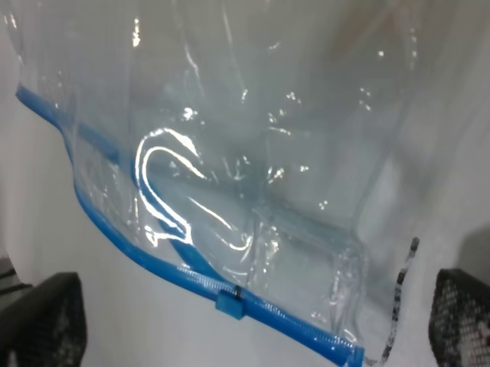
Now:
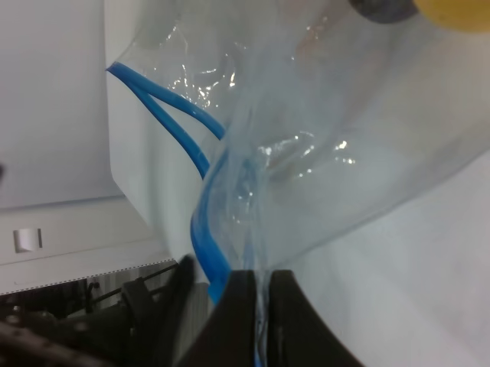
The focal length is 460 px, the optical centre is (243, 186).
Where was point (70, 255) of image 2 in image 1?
out of view
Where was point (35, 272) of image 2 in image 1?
out of view
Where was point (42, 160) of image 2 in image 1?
out of view
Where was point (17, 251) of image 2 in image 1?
out of view
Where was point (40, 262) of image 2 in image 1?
out of view
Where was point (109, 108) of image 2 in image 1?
out of view
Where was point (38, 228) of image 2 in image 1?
out of view
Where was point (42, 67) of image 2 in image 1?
out of view
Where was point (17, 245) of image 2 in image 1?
out of view
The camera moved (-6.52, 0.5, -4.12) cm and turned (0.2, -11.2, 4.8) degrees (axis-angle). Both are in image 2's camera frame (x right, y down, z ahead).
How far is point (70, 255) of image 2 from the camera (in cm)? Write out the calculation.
In image 1: out of view, so can't triangulate
Estimated depth: about 151.4 cm
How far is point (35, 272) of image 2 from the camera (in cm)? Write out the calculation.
In image 1: out of view, so can't triangulate
Estimated depth: about 149.7 cm
